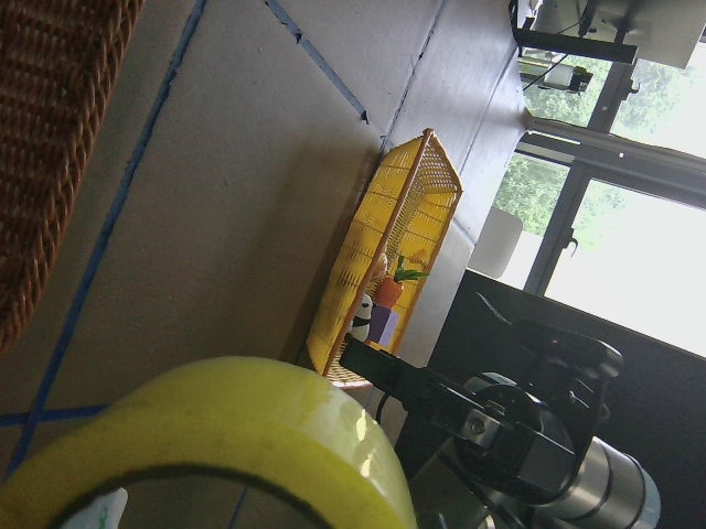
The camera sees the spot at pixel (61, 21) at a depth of 281 mm.
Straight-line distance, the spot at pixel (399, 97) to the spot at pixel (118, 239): 479 mm.
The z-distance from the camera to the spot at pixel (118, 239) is 413 mm.
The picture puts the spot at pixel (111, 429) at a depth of 100 mm.
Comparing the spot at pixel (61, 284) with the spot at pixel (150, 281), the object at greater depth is the spot at pixel (150, 281).
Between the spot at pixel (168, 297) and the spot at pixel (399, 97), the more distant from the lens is the spot at pixel (399, 97).
